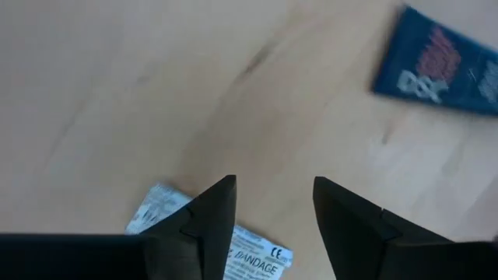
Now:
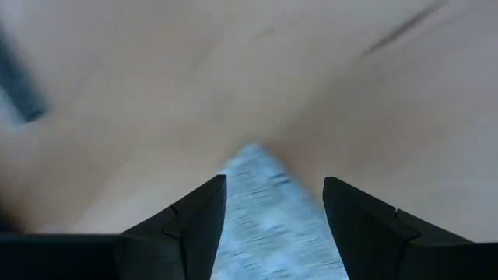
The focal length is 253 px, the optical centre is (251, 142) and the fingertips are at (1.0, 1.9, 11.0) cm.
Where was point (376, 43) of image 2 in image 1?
[243, 70]
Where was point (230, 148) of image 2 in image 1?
[139, 192]
